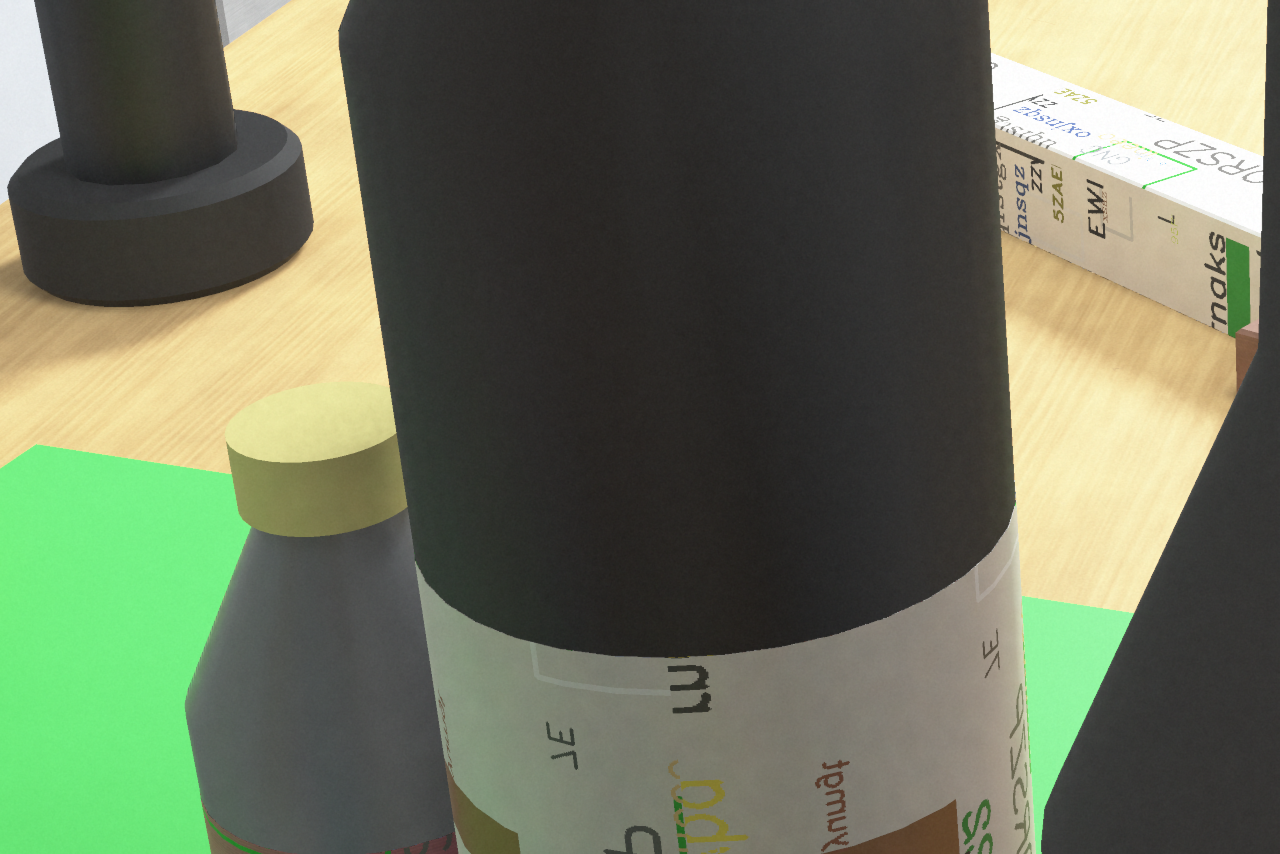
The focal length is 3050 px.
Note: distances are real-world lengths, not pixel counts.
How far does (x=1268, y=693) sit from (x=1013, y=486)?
16.5 cm

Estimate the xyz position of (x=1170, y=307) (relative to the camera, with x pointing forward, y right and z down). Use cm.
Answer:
(87.8, 15.3, -3.4)

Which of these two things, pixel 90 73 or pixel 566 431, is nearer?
pixel 566 431

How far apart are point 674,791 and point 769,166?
3.56 inches

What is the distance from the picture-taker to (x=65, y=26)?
0.945m

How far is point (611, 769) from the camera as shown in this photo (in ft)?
1.367

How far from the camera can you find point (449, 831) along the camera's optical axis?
488 mm

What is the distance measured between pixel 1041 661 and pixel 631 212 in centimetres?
34.7

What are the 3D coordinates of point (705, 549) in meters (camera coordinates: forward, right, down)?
(0.399, 0.009, 0.016)

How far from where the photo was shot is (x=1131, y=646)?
0.291 metres

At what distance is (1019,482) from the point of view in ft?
2.587

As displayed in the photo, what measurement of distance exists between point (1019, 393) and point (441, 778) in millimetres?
384

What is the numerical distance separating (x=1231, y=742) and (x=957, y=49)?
14.3 centimetres

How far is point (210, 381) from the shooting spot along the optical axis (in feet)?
2.961

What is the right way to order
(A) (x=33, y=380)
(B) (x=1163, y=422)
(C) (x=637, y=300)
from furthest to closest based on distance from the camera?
(A) (x=33, y=380) > (B) (x=1163, y=422) > (C) (x=637, y=300)

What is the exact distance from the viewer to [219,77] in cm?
96.9

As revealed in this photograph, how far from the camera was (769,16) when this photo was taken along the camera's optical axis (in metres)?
0.375

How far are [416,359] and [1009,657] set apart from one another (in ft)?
0.317

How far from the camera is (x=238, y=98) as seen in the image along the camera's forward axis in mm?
1143

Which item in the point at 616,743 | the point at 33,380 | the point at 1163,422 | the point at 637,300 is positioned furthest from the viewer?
the point at 33,380

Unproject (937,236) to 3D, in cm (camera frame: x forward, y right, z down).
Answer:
(39.7, 3.9, -2.5)

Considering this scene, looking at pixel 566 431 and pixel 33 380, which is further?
pixel 33 380

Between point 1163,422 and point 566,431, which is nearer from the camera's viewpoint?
point 566,431
